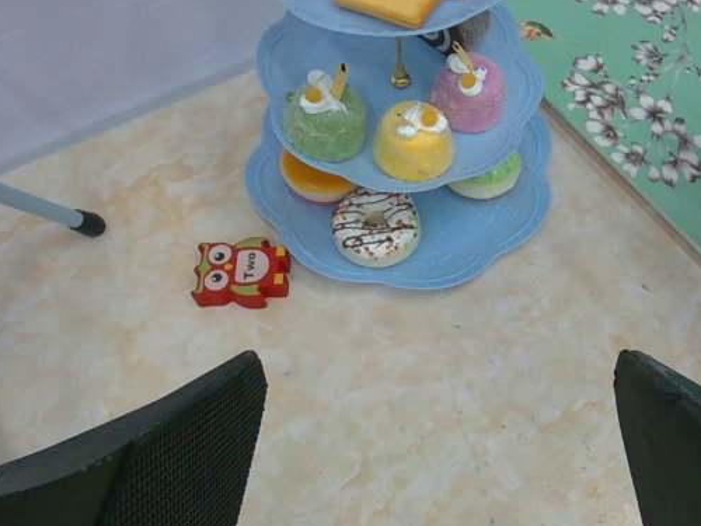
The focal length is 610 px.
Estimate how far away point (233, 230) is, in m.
0.501
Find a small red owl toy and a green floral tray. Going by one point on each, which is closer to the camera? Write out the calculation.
Small red owl toy: at (241, 272), depth ≈ 46.0 cm
Green floral tray: at (662, 45), depth ≈ 62.7 cm
Depths: 46.0 < 62.7
Answer: small red owl toy
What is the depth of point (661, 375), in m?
0.120
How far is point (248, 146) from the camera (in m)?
0.546
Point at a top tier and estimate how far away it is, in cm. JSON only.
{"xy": [311, 6], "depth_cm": 33.3}
